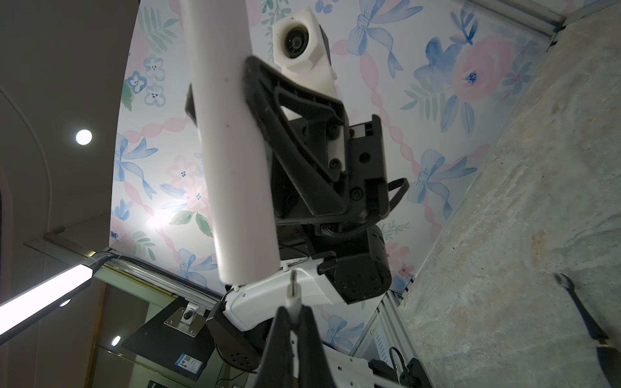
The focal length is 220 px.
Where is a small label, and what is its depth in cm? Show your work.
Location: (188, 364)
Opposite edges: (178, 358), (200, 368)
Span in the image = √((200 − 178)² + (368 − 358)²) = 24 px
Real span ≈ 6.6 cm
Depth = focal length × real span ÷ span in the image = 220 × 6.6 ÷ 24 = 60.5 cm
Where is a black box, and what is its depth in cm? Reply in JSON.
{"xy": [157, 340], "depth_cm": 63.1}
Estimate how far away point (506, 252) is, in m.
0.39
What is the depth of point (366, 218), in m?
0.13
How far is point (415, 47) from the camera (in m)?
0.54
